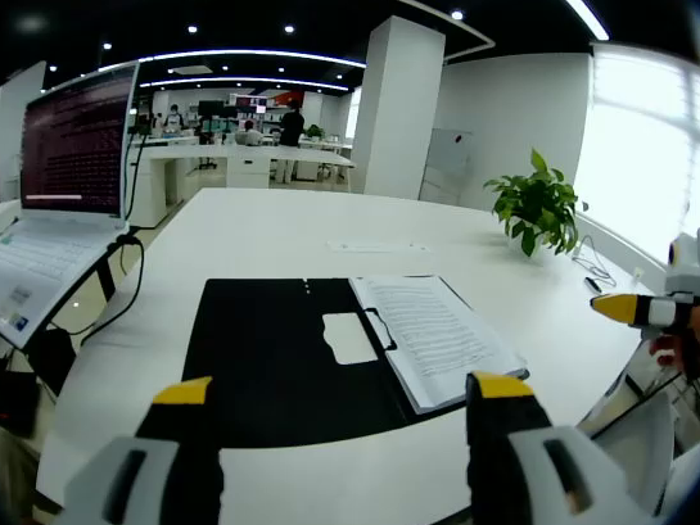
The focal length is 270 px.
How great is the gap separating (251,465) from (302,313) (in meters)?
0.32

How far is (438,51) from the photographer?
240.2 centimetres

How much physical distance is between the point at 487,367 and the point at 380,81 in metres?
2.95

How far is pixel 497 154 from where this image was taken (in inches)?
99.26

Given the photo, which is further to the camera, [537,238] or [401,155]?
[401,155]

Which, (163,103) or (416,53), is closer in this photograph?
(416,53)

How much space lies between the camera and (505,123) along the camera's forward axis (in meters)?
2.36

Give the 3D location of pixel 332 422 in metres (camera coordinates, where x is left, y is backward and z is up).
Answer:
(0.021, -0.294, -0.200)

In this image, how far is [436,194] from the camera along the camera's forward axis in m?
3.52

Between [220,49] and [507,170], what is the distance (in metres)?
4.80

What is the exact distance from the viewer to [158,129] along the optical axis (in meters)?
4.70

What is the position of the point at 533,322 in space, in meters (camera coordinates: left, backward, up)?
(-0.451, -0.541, -0.150)

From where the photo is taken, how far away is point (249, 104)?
18.727ft

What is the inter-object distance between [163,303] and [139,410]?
0.907 ft

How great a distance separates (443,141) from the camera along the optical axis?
127.49 inches

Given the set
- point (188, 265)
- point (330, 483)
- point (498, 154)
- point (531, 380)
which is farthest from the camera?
point (498, 154)

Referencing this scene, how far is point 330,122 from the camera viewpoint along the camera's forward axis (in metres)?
6.42

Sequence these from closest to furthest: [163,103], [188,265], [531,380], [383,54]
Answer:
[531,380]
[188,265]
[383,54]
[163,103]

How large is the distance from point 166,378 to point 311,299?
1.081ft

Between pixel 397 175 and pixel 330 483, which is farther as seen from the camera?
pixel 397 175

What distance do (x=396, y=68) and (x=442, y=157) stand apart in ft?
4.45

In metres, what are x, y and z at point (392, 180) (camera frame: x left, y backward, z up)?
(-0.491, -2.990, 0.943)

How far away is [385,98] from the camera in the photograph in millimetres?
2514
